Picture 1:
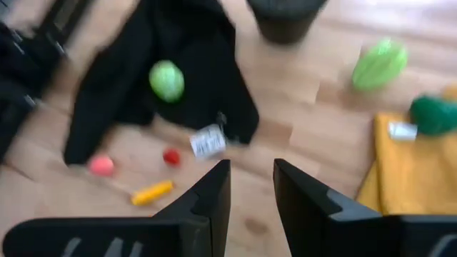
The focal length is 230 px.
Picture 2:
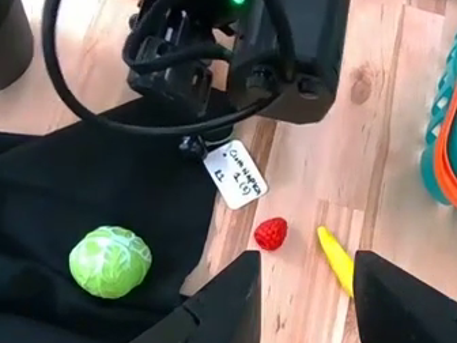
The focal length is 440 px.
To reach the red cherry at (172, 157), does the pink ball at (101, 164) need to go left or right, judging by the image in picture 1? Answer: Right.
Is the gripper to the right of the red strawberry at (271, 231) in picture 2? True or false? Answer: True.
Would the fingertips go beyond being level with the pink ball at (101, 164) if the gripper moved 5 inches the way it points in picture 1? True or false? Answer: False.
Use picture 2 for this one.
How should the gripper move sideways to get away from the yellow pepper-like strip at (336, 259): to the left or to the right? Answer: Left.
